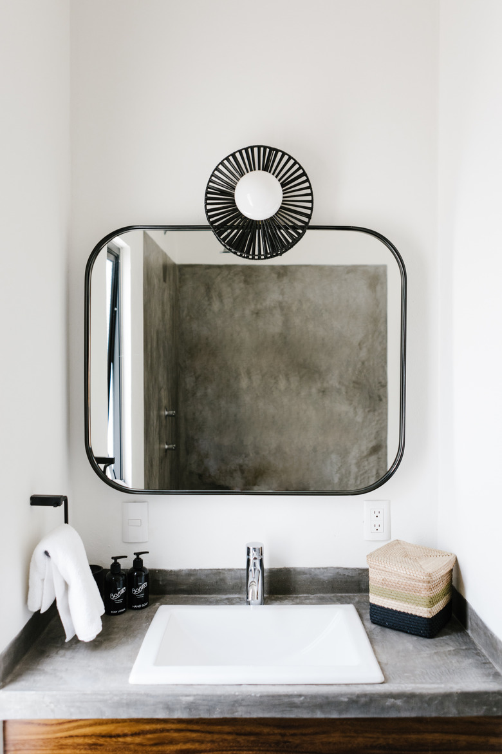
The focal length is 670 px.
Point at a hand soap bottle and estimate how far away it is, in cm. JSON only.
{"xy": [115, 588], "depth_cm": 173.0}
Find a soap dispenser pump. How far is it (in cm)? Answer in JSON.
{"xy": [138, 584], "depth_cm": 175.2}
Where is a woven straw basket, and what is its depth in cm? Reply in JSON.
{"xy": [410, 588], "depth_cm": 161.5}
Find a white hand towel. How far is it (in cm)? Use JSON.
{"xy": [65, 584], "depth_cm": 158.9}
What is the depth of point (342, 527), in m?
1.854
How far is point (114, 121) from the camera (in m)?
1.840
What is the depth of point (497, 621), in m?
1.504
